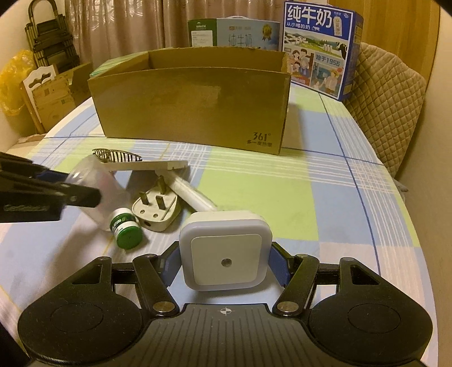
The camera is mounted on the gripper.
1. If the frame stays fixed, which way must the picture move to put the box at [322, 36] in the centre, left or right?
Left.
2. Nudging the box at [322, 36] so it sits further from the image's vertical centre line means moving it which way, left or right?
Right.
